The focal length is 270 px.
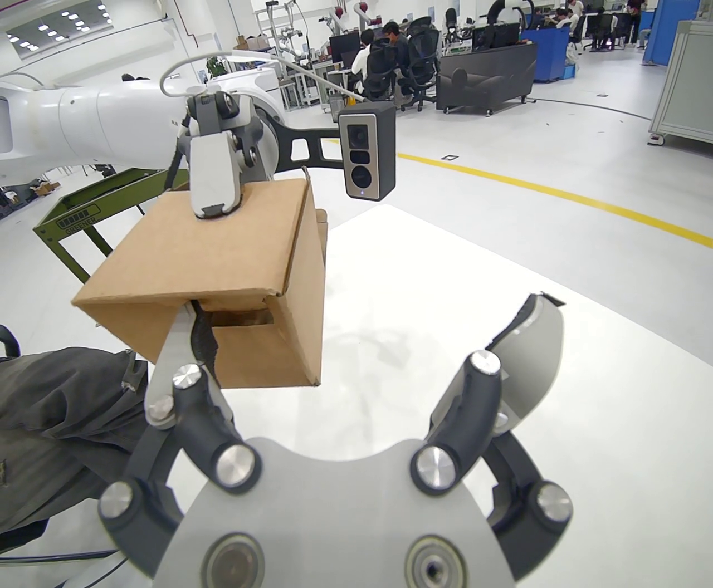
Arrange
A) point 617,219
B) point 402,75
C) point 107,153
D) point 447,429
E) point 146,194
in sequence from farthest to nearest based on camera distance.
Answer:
point 402,75 > point 617,219 > point 146,194 > point 107,153 > point 447,429

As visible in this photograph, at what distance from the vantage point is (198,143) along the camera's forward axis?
0.440 feet

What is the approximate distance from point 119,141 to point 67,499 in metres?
0.648

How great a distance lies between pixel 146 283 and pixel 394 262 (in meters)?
0.428

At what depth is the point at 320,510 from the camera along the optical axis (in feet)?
0.169

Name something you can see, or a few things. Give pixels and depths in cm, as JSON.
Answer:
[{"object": "green cart", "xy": [83, 216], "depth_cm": 62.1}]

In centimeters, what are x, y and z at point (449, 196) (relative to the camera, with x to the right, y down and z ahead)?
(74.6, -61.8, 182.0)

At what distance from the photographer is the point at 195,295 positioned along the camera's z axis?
0.097m

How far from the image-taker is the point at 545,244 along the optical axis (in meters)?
1.282

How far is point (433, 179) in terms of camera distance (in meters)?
2.047

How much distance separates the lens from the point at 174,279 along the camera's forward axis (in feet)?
0.331

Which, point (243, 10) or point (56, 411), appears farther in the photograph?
point (243, 10)

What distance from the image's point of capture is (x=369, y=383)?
0.341 meters

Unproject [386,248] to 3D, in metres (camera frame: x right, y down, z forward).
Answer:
(0.085, -0.071, 0.524)

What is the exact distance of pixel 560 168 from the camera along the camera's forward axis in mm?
1787

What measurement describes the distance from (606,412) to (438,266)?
0.943ft

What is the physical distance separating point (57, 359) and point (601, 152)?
3127mm

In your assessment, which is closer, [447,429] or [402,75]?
[447,429]
